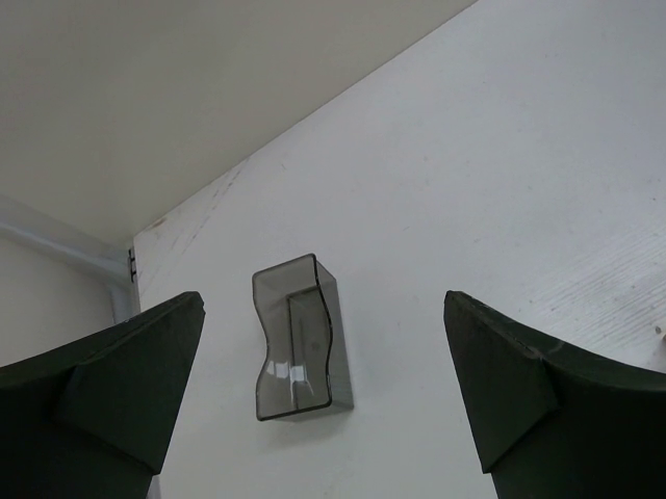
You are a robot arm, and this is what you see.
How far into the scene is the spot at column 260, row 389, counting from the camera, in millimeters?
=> 398 millimeters.
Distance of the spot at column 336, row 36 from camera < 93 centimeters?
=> Yes.
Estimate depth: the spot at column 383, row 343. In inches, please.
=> 16.9 inches.
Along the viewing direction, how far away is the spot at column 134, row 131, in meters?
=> 0.546 meters.
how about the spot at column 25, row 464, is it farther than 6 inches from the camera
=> No.
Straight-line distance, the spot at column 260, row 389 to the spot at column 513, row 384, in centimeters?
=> 34.3 centimeters.
